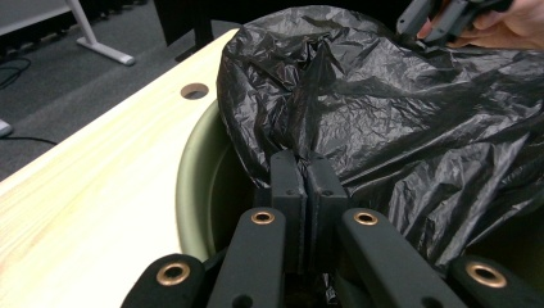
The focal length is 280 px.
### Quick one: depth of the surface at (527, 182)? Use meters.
0.111

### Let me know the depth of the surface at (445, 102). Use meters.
0.145

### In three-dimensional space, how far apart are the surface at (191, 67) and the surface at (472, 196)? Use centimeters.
52.5

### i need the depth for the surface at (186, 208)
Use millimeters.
105

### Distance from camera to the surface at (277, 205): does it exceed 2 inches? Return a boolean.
true

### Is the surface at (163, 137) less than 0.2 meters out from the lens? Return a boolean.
false

